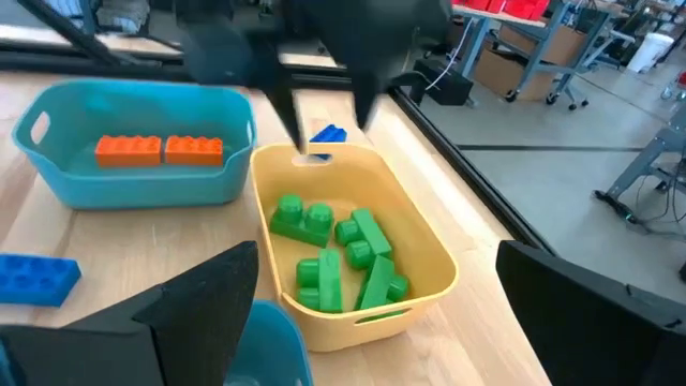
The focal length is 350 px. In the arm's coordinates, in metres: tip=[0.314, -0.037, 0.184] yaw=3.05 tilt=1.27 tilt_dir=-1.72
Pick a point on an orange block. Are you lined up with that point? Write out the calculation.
Orange block: pixel (122, 151)
Spot straight below the gripper: below the image
Offset right in the image ≈ -0.230 m
Offset up in the image ≈ 0.248 m
Image right, in the arm's axes = (cos(yaw), sin(yaw)) = (cos(3.05), sin(3.05)) = (-0.996, 0.091)
Image up, in the arm's axes = (-sin(yaw), cos(yaw)) = (-0.091, -0.996)
Move = offset right × image right + offset up × image up = -0.230 × (-0.996, 0.091) + 0.248 × (-0.091, -0.996) = (0.207, -0.268) m
Target = tip + move = (0.314, -0.037) + (0.207, -0.268) = (0.521, -0.305) m
Distance to move = √(0.207² + (-0.268)²) = 0.339 m
Lined up (within 0.02 m)? 0.339 ≥ 0.02, so no
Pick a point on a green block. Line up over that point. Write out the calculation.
Green block: pixel (306, 228)
Spot straight below the gripper: below the image
Offset right in the image ≈ -0.020 m
Offset up in the image ≈ 0.177 m
Image right, in the arm's axes = (cos(yaw), sin(yaw)) = (cos(3.05), sin(3.05)) = (-0.996, 0.091)
Image up, in the arm's axes = (-sin(yaw), cos(yaw)) = (-0.091, -0.996)
Move = offset right × image right + offset up × image up = -0.020 × (-0.996, 0.091) + 0.177 × (-0.091, -0.996) = (0.004, -0.178) m
Target = tip + move = (0.314, -0.037) + (0.004, -0.178) = (0.318, -0.215) m
Distance to move = √(0.004² + (-0.178)²) = 0.178 m
Lined up before the move (within 0.02 m)? 0.178 ≥ 0.02, so no
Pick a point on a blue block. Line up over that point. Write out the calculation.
Blue block: pixel (39, 279)
Spot straight below the gripper: below the image
Offset right in the image ≈ -0.212 m
Offset up in the image ≈ 0.085 m
Image right, in the arm's axes = (cos(yaw), sin(yaw)) = (cos(3.05), sin(3.05)) = (-0.996, 0.091)
Image up, in the arm's axes = (-sin(yaw), cos(yaw)) = (-0.091, -0.996)
Move = offset right × image right + offset up × image up = -0.212 × (-0.996, 0.091) + 0.085 × (-0.091, -0.996) = (0.203, -0.104) m
Target = tip + move = (0.314, -0.037) + (0.203, -0.104) = (0.517, -0.141) m
Distance to move = √(0.203² + (-0.104)²) = 0.228 m
Lined up before the move (within 0.02 m)? 0.228 ≥ 0.02, so no
